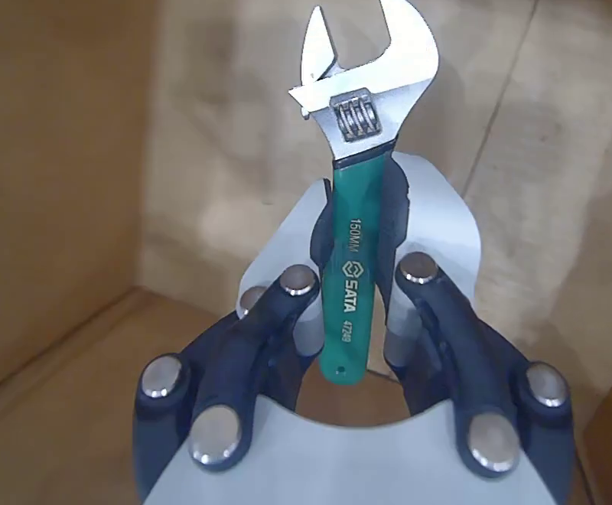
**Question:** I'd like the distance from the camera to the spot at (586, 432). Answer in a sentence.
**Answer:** The spot at (586, 432) sits 202 mm from the camera.

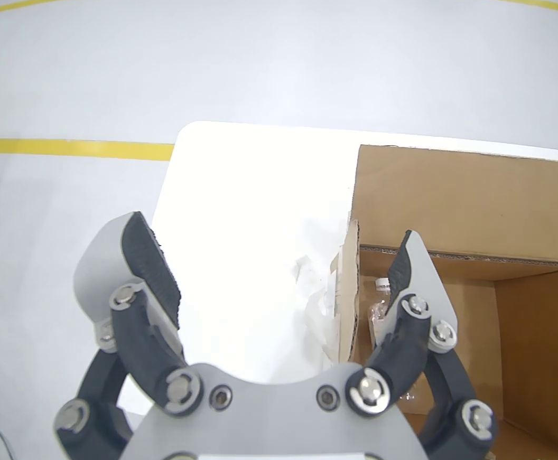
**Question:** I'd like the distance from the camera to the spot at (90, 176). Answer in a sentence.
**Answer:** The spot at (90, 176) sits 1238 mm from the camera.

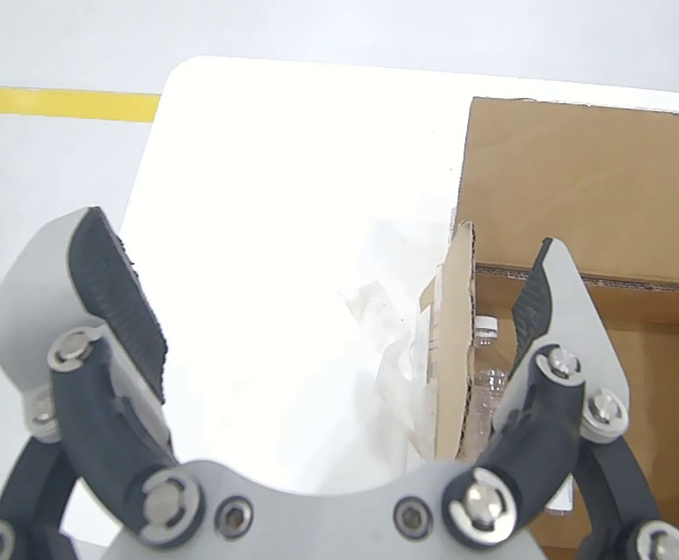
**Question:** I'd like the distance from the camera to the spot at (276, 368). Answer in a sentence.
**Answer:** The spot at (276, 368) sits 469 mm from the camera.

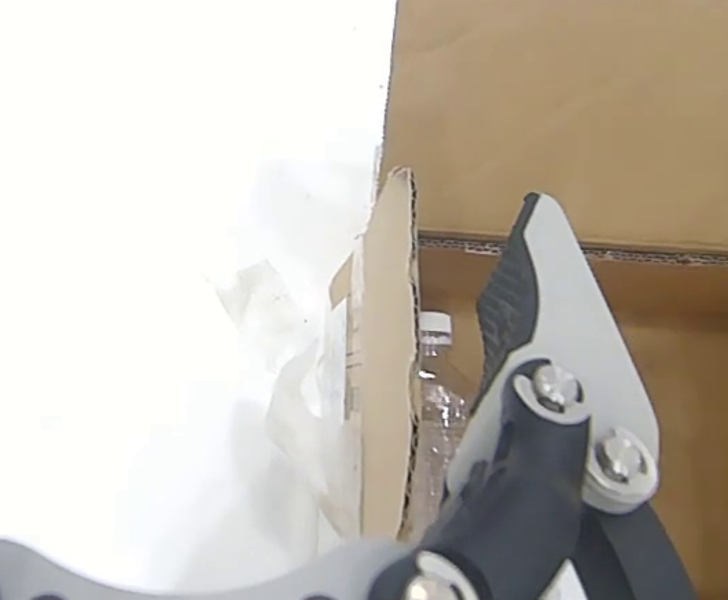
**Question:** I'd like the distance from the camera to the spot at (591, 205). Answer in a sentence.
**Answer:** The spot at (591, 205) sits 324 mm from the camera.

